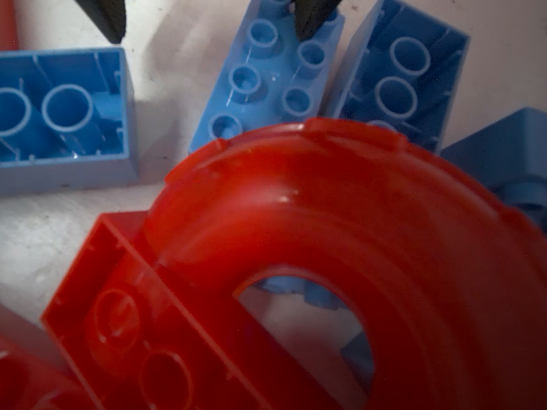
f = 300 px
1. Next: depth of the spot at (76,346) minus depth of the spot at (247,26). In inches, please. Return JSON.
{"estimate_in": -1.2}
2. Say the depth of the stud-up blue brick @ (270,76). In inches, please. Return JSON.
{"estimate_in": 3.6}
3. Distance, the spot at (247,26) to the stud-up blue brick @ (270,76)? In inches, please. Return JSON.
{"estimate_in": 0.7}
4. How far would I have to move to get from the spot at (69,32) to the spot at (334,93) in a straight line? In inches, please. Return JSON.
{"estimate_in": 3.8}
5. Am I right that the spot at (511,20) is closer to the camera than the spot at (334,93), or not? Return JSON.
{"estimate": false}
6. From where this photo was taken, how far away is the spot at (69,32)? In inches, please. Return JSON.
{"estimate_in": 3.7}
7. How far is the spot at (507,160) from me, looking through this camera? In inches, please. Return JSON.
{"estimate_in": 3.9}
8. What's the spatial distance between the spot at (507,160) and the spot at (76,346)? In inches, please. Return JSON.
{"estimate_in": 4.8}
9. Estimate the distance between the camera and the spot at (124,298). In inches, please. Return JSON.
{"estimate_in": 2.4}
